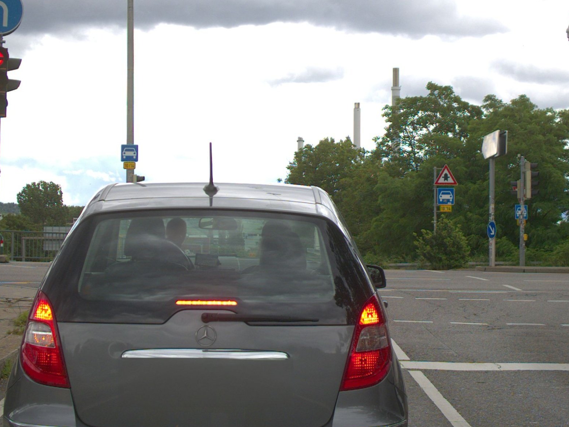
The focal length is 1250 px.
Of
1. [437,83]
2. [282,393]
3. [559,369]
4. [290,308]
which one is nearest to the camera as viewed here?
[282,393]

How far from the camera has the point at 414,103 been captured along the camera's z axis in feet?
252

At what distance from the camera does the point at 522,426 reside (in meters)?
8.47

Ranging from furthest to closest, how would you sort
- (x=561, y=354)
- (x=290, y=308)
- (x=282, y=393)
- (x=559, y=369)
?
(x=561, y=354)
(x=559, y=369)
(x=290, y=308)
(x=282, y=393)

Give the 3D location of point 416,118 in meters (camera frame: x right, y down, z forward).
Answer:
(7.73, -5.49, 72.75)

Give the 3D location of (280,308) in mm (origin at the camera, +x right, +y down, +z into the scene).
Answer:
(-19, 415, 5487)

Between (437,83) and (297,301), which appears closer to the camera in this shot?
(297,301)

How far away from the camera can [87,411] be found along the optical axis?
5.05 m

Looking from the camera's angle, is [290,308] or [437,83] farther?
[437,83]

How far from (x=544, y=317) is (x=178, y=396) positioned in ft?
41.3

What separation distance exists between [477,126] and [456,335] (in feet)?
190

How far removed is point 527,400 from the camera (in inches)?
377

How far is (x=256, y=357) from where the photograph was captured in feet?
16.6

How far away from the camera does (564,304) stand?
1908 cm

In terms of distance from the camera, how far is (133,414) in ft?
16.7

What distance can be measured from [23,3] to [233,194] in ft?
34.4

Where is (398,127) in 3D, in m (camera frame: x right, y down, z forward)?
(6.78, -5.10, 74.16)

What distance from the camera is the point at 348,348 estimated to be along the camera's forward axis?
201 inches

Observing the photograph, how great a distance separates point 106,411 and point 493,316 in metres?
12.5

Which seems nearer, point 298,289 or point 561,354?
point 298,289

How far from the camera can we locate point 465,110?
74.0 metres

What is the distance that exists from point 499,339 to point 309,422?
920 cm

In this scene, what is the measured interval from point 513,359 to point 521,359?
0.08m
